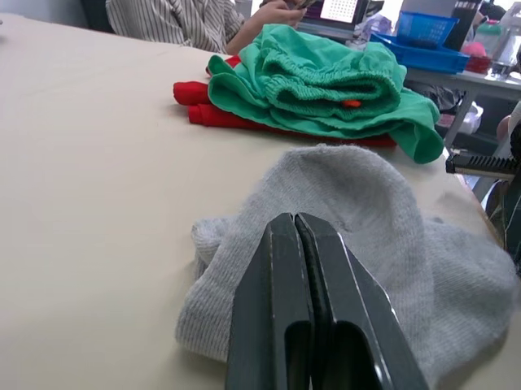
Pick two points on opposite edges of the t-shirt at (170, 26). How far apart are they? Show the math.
Real span ≈ 34.5 cm
Endpoints: (111, 26), (240, 26)
Span in pixels = 240 − 111 = 129 px
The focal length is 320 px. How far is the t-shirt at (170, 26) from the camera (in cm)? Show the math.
Distance = focal length × real span ÷ span in pixels = 320 × 34.5 ÷ 129 = 85.6 cm
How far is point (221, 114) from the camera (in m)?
0.299
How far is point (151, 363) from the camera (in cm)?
10.7
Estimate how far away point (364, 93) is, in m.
0.289
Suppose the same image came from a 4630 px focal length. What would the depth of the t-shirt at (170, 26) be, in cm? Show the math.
Distance = focal length × real span ÷ span in pixels = 4630 × 34.5 ÷ 129 = 1238.3 cm
